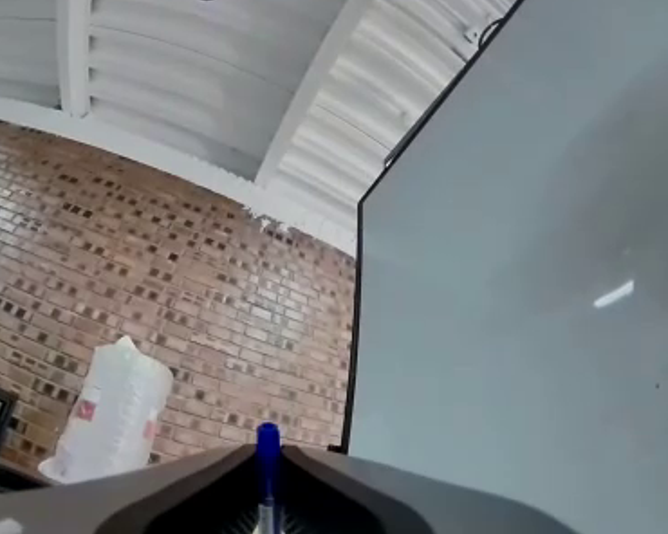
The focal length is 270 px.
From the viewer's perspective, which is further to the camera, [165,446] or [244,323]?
[244,323]

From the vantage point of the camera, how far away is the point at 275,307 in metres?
1.404

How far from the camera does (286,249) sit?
1.662 metres

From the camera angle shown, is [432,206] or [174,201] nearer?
[432,206]

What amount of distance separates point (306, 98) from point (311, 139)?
0.413 metres

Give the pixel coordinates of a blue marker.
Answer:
[268,529]

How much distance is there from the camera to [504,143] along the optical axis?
1.070 feet

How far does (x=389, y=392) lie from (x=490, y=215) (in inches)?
9.89

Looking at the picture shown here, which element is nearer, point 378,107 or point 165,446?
point 165,446

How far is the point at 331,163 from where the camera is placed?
1.958 m

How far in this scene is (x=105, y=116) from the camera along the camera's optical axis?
148.8 centimetres

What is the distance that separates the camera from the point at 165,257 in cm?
118.6

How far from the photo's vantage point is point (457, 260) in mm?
336

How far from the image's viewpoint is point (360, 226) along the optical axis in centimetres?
66.8

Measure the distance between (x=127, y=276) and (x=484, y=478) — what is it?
1.372 m

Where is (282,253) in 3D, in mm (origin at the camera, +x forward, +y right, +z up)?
(1631, -306, 86)

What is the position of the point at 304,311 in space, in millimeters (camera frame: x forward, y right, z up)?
(1501, -163, -245)

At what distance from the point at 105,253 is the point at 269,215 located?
100.4 centimetres
